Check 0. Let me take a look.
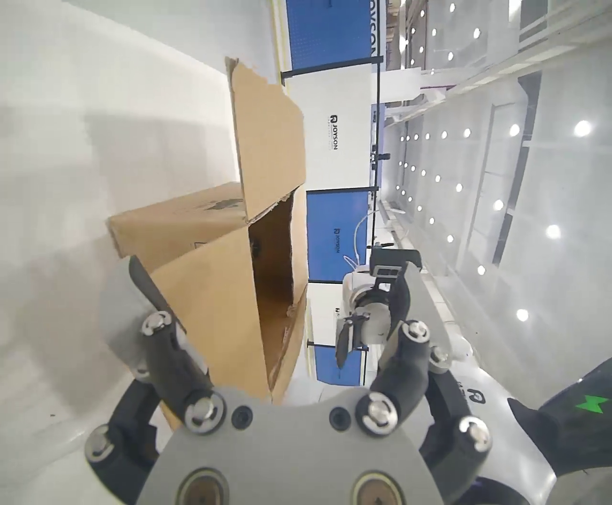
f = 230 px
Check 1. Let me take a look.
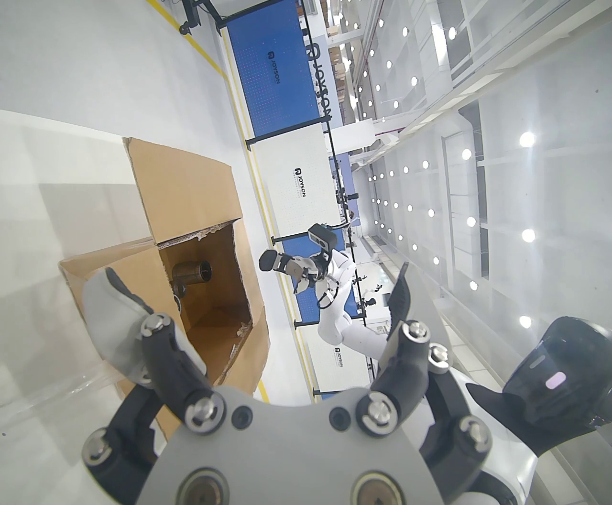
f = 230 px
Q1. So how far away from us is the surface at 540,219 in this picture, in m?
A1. About 3.41 meters.

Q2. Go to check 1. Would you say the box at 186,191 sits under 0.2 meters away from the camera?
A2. No.

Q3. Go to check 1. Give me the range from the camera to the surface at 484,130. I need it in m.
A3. About 4.13 meters.

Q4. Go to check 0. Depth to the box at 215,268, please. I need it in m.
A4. About 0.17 meters.

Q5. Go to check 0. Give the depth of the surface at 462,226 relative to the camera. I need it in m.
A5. About 5.60 meters.

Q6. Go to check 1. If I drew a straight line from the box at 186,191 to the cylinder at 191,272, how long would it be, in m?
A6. About 0.22 meters.

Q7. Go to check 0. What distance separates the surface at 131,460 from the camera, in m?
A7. About 0.06 meters.

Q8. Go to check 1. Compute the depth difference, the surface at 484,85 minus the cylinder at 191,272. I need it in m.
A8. About 3.26 meters.

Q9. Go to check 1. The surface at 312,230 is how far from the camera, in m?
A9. About 0.52 meters.

